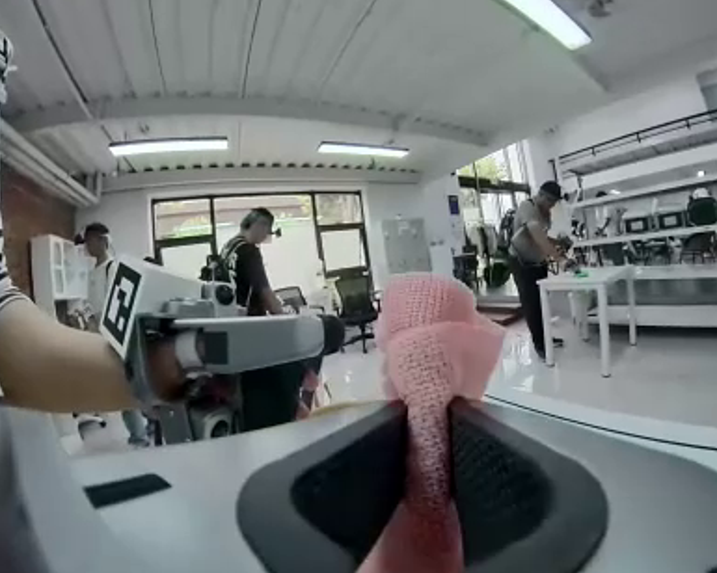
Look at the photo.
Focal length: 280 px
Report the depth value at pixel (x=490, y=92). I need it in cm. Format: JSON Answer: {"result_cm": 243.4}
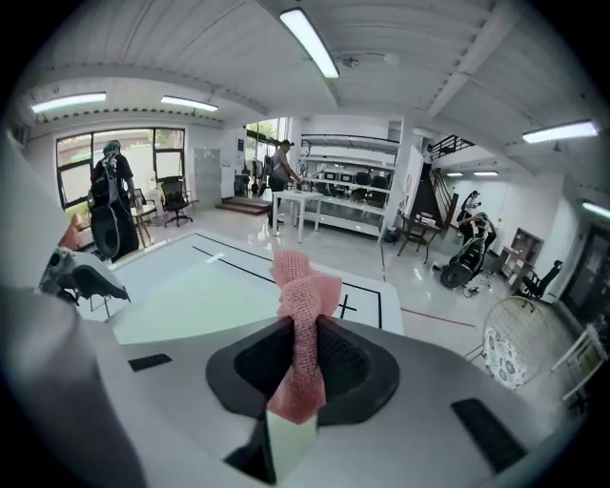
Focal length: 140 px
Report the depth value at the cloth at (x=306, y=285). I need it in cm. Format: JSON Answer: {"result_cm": 9.6}
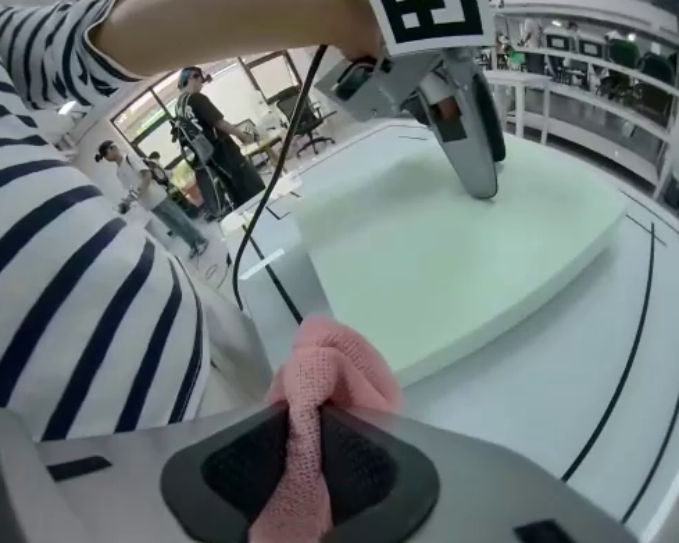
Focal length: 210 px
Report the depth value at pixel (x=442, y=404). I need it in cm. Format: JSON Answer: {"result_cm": 13.1}
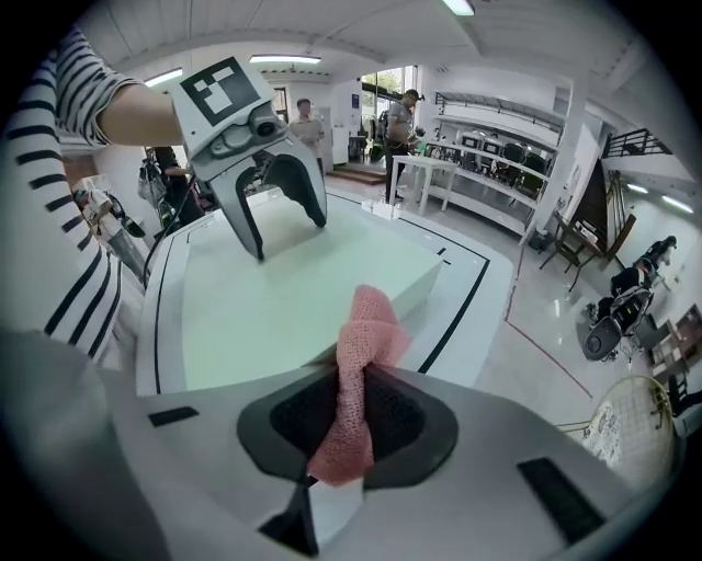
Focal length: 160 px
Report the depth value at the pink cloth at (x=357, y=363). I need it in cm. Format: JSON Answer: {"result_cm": 9.2}
